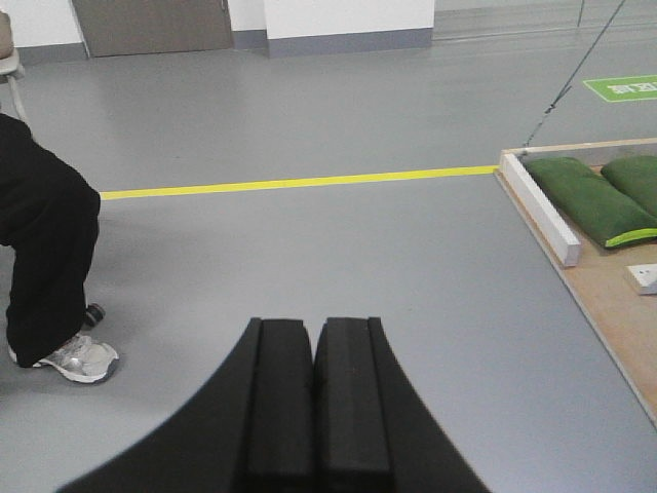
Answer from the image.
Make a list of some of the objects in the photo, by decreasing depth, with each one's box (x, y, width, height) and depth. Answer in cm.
1. green floor sign: [583, 75, 74, 28]; 237.2 cm
2. green cushion: [601, 156, 56, 61]; 158.9 cm
3. green cushion: [526, 157, 131, 92]; 142.4 cm
4. white wooden block: [500, 153, 82, 114]; 137.9 cm
5. white wooden block: [626, 264, 31, 31]; 129.3 cm
6. wooden board: [498, 139, 159, 287]; 123.0 cm
7. white sneaker: [9, 334, 110, 49]; 119.6 cm

